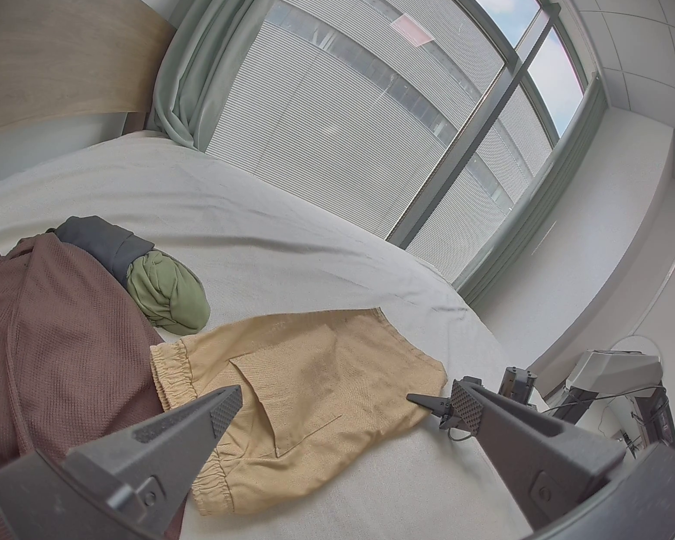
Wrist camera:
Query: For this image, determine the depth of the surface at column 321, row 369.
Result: 29.9 centimeters
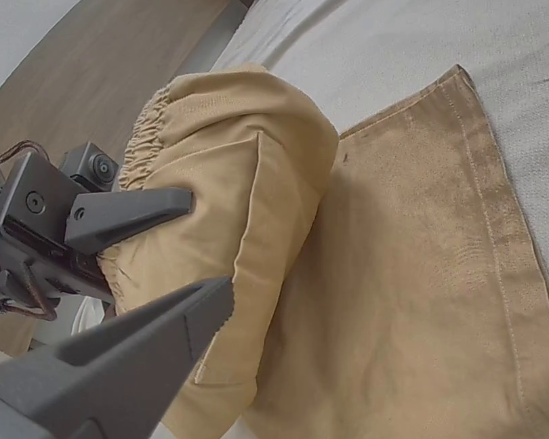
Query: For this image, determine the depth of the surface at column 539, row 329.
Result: 13.7 centimeters
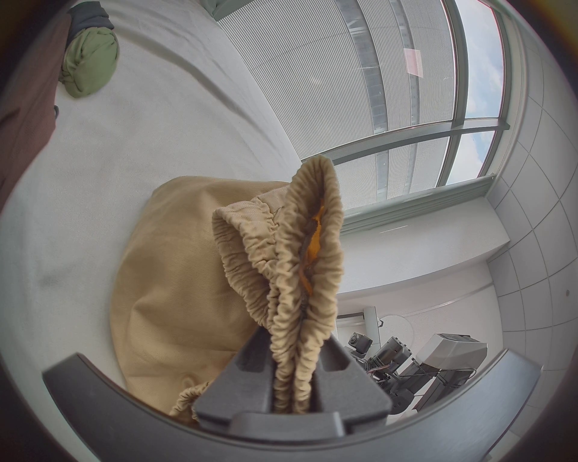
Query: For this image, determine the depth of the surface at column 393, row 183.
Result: 141.8 centimeters
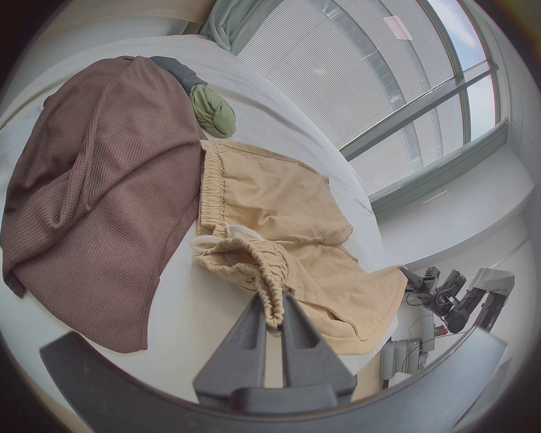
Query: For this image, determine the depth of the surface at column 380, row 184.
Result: 148.2 centimeters
